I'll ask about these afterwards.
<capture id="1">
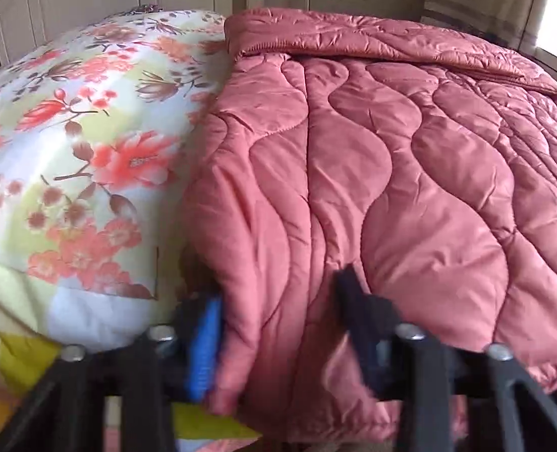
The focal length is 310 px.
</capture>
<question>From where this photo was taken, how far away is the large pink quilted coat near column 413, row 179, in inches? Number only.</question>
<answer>6.6</answer>
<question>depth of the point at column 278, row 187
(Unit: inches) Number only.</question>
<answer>6.1</answer>
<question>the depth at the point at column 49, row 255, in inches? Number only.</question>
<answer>5.7</answer>
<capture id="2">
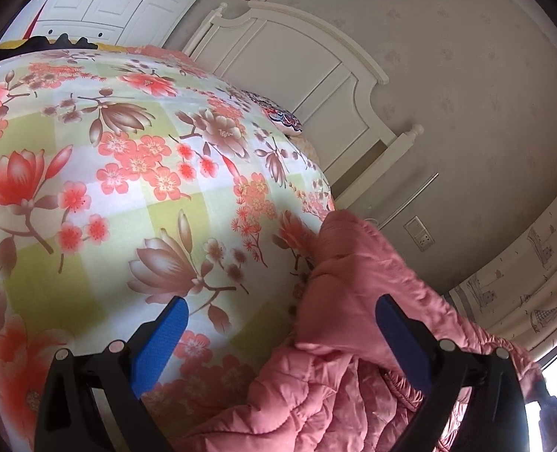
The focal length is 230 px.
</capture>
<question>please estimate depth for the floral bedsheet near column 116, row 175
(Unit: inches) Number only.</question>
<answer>4.9</answer>
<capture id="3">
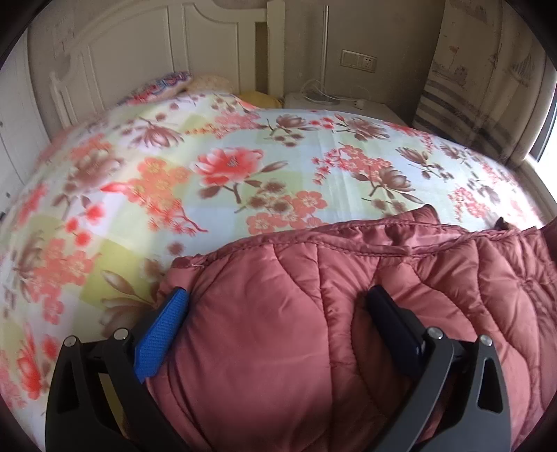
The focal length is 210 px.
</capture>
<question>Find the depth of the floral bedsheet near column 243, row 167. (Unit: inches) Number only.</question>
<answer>8.9</answer>
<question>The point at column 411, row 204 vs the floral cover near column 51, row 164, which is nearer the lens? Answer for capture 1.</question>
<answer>point at column 411, row 204</answer>
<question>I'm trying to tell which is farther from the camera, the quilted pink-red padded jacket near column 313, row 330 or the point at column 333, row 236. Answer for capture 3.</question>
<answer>point at column 333, row 236</answer>
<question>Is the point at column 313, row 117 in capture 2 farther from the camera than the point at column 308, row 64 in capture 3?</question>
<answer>yes</answer>
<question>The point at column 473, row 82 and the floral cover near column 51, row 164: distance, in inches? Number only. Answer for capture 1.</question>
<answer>16.8</answer>
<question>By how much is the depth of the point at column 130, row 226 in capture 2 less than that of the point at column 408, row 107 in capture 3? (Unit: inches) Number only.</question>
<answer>28.6</answer>
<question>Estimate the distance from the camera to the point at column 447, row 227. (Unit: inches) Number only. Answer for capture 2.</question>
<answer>35.8</answer>
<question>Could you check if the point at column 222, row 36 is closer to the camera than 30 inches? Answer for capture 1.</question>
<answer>yes</answer>
